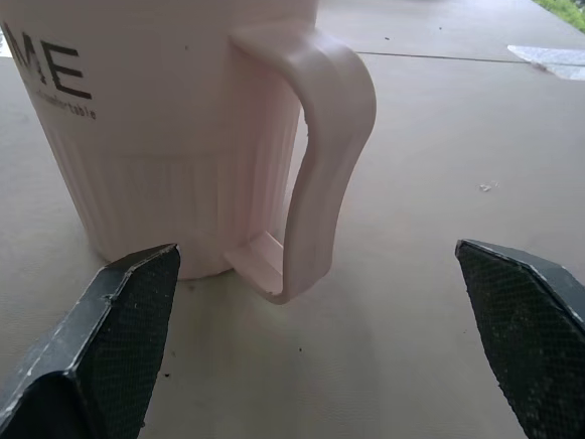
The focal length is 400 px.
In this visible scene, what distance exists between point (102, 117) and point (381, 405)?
0.104 metres

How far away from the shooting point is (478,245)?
0.092 m

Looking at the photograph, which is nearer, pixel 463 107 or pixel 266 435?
pixel 266 435

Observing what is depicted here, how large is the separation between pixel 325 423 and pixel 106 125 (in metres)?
0.094

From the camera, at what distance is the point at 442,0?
41.3 centimetres

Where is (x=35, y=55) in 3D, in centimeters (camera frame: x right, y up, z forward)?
(-5.5, 3.5, 8.1)

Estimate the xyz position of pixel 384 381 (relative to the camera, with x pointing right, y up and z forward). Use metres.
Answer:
(0.026, -0.047, 0.116)

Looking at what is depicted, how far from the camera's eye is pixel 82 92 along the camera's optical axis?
0.273 ft

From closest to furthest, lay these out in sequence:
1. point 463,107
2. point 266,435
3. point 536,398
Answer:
point 536,398 < point 266,435 < point 463,107

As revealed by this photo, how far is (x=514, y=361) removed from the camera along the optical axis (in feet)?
0.256

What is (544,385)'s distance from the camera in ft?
0.231

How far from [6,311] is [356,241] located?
0.119 m

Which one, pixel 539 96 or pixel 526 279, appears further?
pixel 539 96

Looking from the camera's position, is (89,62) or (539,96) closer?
(89,62)

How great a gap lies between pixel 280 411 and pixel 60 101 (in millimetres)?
95

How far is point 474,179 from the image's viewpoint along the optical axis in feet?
0.640

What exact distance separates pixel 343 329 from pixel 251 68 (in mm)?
82

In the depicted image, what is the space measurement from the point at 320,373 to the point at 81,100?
0.312 ft

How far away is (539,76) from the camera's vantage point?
30.4 centimetres

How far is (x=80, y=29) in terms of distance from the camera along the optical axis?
74 mm

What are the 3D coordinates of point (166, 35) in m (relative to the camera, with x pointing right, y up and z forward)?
(-0.025, 0.036, 0.076)

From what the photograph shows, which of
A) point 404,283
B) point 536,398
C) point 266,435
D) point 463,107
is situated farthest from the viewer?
point 463,107

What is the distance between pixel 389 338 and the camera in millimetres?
126
